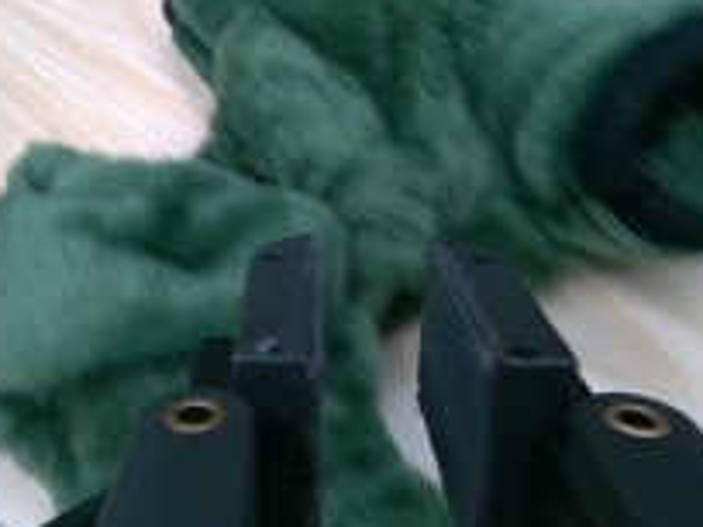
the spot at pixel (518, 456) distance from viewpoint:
8 cm
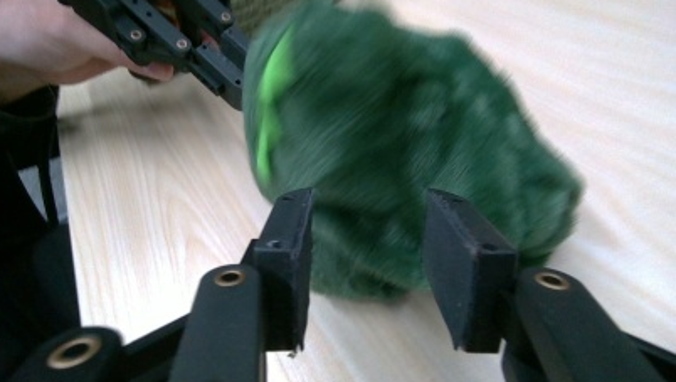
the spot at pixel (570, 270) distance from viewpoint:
17 cm
